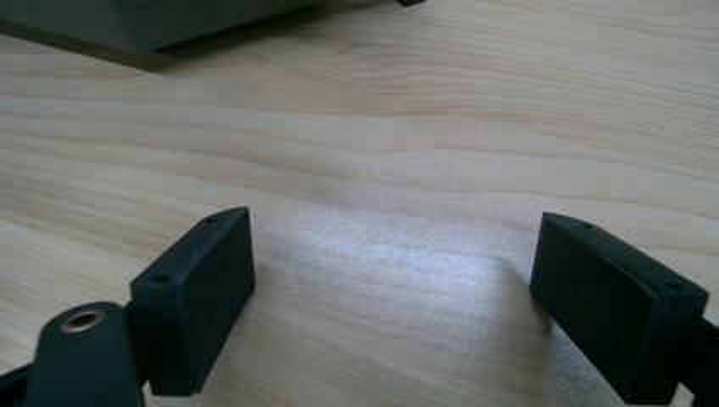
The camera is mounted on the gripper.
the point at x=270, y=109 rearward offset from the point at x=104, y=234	0.8 inches.
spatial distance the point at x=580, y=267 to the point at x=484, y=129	2.2 inches.
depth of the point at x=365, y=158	4.1 inches.
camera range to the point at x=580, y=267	2.5 inches.
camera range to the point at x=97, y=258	3.5 inches.
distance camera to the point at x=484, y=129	4.3 inches.
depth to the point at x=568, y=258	2.7 inches.
